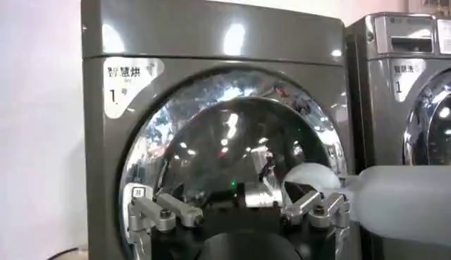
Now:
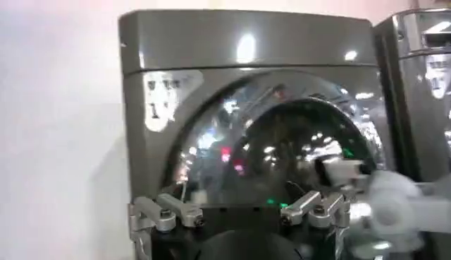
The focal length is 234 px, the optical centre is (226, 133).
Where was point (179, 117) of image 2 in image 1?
[138, 105]
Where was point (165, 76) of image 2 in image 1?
[126, 63]
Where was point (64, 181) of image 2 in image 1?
[37, 162]
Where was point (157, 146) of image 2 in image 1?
[114, 133]
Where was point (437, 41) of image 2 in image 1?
[404, 46]
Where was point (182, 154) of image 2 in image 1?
[139, 142]
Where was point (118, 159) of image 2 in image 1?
hidden
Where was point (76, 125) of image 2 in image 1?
[51, 106]
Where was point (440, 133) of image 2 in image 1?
[399, 135]
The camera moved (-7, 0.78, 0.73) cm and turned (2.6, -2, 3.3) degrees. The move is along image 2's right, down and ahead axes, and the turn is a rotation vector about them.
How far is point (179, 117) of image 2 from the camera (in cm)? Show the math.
Same point in image 1: (138, 105)
Lens distortion: small
Corrected for the turn = (138, 105) rotated by (-2.6, 2, -3.3) degrees = (146, 121)
Shift in x = 146 − 179 = -33 px
Pixels from centre = 146 − 226 = -80 px
Depth = (focal length × move right − pixels from centre × move ahead) ÷ shift = (234 × (-7) − (-80) × 0.73) ÷ (-33) = (-1638 − (-58.4)) ÷ (-33) = -1579.6 ÷ (-33) = 47.9 cm
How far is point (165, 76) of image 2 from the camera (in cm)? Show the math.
Same point in image 1: (126, 63)
Lens distortion: small
Corrected for the turn = (126, 63) rotated by (-2.6, 2, -3.3) degrees = (133, 81)
Shift in x = 133 − 165 = -32 px
Pixels from centre = 133 − 226 = -93 px
Depth = (focal length × move right − pixels from centre × move ahead) ÷ shift = (234 × (-7) − (-93) × 0.73) ÷ (-32) = (-1638 − (-67.89)) ÷ (-32) = -1570.11 ÷ (-32) = 49.1 cm
